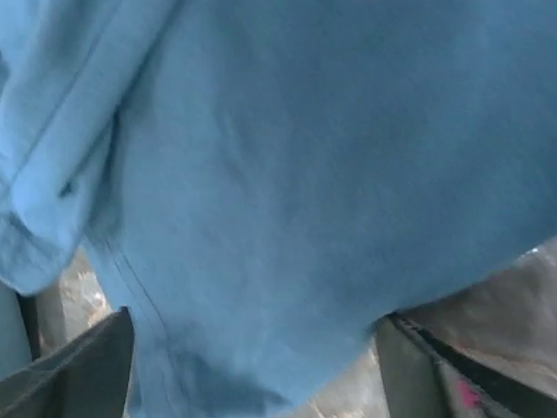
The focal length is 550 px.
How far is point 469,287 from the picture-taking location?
133 mm

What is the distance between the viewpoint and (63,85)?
180 millimetres

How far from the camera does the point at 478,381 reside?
0.094 m

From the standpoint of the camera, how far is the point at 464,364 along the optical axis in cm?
10.2

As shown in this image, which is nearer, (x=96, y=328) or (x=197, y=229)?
(x=96, y=328)

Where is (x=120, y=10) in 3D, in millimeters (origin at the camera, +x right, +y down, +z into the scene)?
(-48, -60, 168)

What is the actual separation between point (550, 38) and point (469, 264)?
1.94 inches

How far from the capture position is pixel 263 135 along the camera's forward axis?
0.491 feet

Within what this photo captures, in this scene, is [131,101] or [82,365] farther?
[131,101]

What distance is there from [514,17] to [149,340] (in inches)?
6.26

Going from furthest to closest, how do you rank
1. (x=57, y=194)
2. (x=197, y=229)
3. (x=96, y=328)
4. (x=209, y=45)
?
(x=57, y=194) → (x=197, y=229) → (x=209, y=45) → (x=96, y=328)

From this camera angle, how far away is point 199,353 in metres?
0.185

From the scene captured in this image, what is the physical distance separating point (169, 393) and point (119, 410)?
60 mm

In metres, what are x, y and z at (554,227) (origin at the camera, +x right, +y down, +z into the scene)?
(0.058, 0.004, 0.115)

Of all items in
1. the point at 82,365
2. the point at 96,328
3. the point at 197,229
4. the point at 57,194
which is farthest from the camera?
the point at 57,194

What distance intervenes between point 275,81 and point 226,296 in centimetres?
6.9

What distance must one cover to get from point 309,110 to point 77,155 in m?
0.093

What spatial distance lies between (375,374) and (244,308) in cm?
4.4

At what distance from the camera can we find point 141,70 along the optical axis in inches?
7.12

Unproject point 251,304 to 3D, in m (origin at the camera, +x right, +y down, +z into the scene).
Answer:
(-0.008, 0.029, 0.165)

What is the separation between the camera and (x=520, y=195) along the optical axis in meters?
0.114

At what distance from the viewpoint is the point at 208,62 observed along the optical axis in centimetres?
15.6

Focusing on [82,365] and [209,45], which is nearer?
[82,365]
